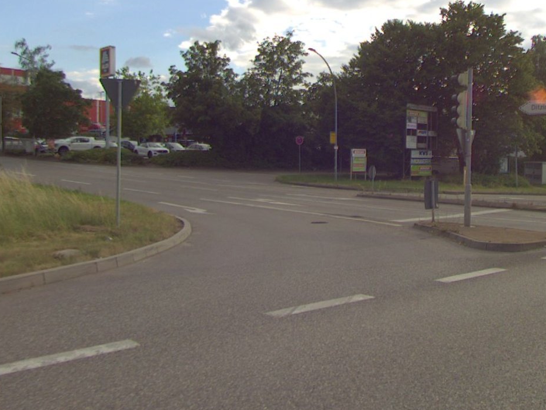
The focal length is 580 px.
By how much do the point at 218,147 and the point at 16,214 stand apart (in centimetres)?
4090

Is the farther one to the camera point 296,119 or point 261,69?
point 261,69

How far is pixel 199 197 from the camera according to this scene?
80.7 feet

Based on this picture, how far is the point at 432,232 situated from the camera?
1329cm

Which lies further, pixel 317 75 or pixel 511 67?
pixel 317 75

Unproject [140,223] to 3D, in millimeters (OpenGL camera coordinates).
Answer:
(-2986, -395, -13424)

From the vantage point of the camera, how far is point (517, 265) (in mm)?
9156

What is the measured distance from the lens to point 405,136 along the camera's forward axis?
144 feet

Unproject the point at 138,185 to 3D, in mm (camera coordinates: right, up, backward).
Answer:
(-6811, 963, -30099)

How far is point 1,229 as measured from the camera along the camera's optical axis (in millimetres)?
10700

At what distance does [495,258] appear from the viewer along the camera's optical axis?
9.89 metres

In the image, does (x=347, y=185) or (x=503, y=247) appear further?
(x=347, y=185)

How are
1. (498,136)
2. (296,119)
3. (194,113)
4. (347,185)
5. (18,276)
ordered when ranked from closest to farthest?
1. (18,276)
2. (347,185)
3. (498,136)
4. (194,113)
5. (296,119)

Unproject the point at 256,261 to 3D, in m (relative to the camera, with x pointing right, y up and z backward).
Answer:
(-0.26, -0.88, -9.58)

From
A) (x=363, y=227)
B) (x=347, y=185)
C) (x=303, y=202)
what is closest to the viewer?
(x=363, y=227)

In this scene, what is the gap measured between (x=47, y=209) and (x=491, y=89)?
34.9 m

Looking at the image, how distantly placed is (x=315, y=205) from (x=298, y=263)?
39.2ft

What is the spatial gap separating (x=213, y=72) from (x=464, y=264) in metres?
44.9

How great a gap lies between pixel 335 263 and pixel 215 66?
1785 inches

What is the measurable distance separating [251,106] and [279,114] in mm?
2787

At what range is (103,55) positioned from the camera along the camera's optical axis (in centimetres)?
5095

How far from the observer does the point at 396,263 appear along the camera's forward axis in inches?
366

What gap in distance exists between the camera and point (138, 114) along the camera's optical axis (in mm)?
65559
